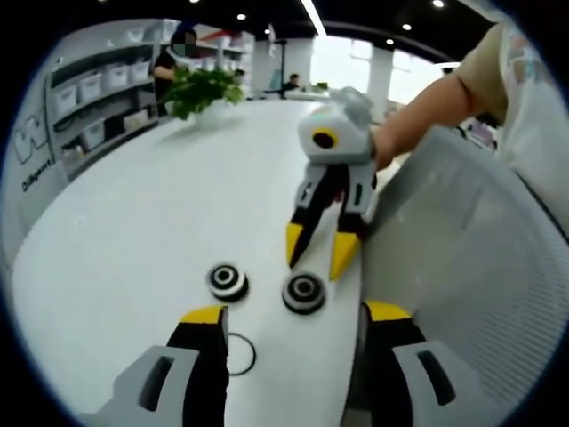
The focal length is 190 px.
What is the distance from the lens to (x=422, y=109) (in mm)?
196

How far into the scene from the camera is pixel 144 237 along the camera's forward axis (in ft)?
0.743

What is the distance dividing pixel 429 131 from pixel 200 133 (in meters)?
0.734

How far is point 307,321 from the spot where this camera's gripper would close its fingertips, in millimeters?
64

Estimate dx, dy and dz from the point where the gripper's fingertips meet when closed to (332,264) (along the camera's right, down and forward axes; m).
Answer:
(0.036, -0.015, 0.060)

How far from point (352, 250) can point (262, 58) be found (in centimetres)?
502.9

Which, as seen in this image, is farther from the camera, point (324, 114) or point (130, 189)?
point (130, 189)

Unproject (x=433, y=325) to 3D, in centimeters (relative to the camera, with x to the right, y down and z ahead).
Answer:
(14.6, 10.9, 13.1)

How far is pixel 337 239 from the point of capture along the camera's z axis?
180 mm

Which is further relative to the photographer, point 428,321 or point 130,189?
point 130,189

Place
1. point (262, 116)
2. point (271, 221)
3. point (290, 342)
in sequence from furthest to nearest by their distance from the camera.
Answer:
point (262, 116), point (271, 221), point (290, 342)

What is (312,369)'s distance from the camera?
0.416 feet

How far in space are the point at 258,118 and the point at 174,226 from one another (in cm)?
73.7

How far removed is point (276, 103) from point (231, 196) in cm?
132.2

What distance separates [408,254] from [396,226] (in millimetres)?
49

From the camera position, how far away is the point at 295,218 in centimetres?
21.4

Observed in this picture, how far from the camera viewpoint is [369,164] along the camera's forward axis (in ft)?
0.627

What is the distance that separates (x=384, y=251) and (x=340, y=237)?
0.341 ft

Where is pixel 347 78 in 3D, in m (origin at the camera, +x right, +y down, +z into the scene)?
(1.343, -3.384, 3.513)

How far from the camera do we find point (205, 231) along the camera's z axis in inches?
9.72

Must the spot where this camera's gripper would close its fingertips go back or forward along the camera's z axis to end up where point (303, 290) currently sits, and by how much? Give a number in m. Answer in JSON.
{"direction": "forward", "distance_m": 0.055}

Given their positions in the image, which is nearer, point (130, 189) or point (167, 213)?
point (167, 213)

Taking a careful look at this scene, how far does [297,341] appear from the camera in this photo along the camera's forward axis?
0.486 ft

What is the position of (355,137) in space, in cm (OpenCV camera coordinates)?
(6.2, -8.0, 16.5)

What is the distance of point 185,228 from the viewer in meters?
0.249

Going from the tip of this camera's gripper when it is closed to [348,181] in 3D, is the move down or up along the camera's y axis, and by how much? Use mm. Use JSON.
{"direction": "up", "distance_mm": 99}

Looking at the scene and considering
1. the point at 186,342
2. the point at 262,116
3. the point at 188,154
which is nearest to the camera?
the point at 186,342
